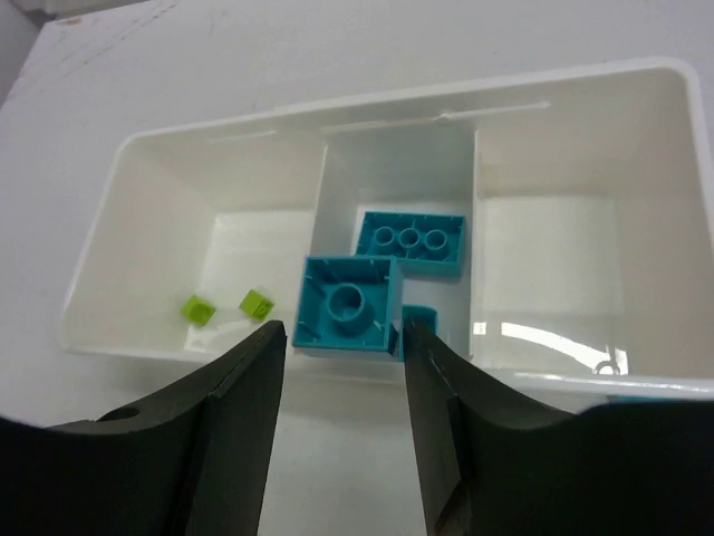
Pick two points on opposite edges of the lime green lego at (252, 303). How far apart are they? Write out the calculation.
Physical size ~ 1.9 cm
Edge pixels: (244, 297), (267, 313)
Apparent size = sqrt((267 - 244)**2 + (313 - 297)**2) = 28 px
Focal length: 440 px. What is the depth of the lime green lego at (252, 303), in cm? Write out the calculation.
Distance = focal length * physical size / apparent size = 440 * 1.9 / 28 = 29.9 cm
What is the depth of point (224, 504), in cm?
8.3
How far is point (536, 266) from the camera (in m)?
0.26
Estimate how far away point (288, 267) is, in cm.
31.7
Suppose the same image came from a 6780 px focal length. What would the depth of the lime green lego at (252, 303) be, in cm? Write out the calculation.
Distance = focal length * physical size / apparent size = 6780 * 1.9 / 28 = 460.1 cm
